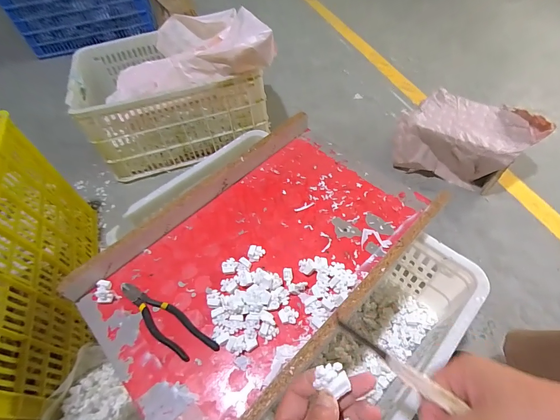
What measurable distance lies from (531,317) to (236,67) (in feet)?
3.344

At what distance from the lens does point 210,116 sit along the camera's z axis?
1.032m

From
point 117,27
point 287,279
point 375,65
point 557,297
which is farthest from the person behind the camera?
point 117,27

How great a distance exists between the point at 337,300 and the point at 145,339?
31.0 centimetres

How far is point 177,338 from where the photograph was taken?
48.9 cm

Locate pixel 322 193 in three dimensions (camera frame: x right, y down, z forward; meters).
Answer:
(0.088, -0.035, 0.645)

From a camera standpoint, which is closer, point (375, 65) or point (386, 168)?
point (386, 168)

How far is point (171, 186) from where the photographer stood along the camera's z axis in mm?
694

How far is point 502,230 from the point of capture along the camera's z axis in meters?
0.914

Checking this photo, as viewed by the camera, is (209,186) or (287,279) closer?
(287,279)

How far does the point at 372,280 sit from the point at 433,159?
700 millimetres

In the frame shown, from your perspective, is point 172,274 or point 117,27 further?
point 117,27

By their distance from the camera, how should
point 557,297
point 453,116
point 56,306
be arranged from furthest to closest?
point 453,116 > point 557,297 > point 56,306

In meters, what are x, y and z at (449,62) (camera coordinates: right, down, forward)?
(0.820, -0.710, 1.508)

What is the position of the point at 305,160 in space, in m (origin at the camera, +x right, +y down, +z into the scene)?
(0.057, -0.112, 0.701)

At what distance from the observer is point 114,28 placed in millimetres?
1706

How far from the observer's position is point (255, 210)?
0.630 m

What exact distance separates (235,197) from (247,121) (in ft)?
1.682

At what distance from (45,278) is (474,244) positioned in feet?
3.541

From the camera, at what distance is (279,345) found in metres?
0.478

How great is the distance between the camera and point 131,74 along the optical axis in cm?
106.7

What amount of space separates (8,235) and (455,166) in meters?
1.192

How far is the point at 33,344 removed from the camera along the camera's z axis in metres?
0.580
